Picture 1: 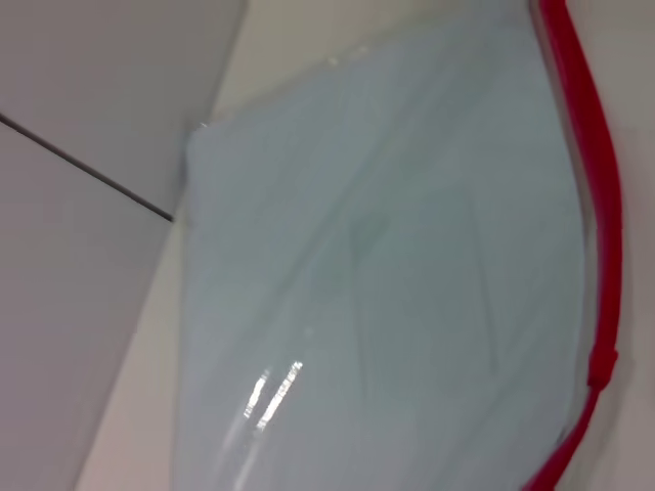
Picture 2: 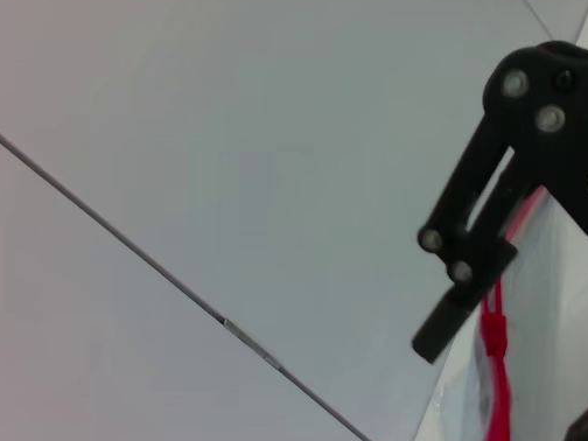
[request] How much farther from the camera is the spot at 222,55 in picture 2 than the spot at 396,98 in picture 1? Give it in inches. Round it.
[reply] 3 inches
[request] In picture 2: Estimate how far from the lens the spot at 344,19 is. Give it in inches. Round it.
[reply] 18 inches
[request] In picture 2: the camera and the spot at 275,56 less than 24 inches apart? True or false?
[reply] True
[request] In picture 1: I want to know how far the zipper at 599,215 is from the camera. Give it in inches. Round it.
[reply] 9 inches
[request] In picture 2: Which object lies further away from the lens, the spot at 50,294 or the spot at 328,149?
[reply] The spot at 328,149
